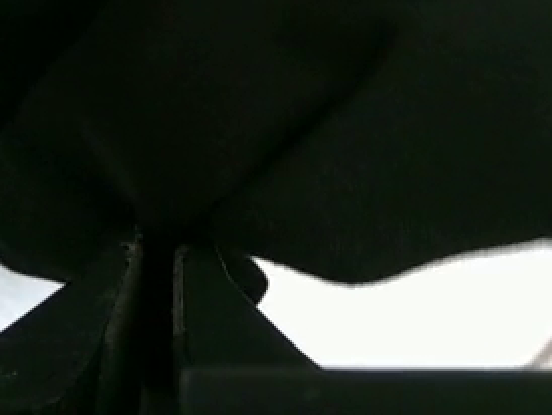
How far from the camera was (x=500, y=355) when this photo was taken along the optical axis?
436 mm

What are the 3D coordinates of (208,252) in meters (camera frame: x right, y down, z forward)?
(-0.010, 0.007, 0.119)

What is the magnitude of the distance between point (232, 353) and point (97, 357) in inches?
0.54

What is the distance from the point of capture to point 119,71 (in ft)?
0.66

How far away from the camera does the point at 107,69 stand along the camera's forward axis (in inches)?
7.88

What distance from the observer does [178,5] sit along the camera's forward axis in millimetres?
204

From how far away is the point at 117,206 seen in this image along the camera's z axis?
0.18 meters

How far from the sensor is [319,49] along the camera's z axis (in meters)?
0.21

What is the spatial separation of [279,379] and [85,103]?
174 millimetres

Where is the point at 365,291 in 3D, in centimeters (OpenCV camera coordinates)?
(3.7, 3.5, 34.7)

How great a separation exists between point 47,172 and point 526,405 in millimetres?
183

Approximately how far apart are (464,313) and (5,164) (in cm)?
25.9

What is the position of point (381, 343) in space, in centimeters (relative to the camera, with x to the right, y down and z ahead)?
(4.7, 6.0, 37.2)

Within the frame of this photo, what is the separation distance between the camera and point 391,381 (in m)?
0.04

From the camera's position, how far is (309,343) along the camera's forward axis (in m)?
0.34

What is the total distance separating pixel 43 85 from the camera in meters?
0.20
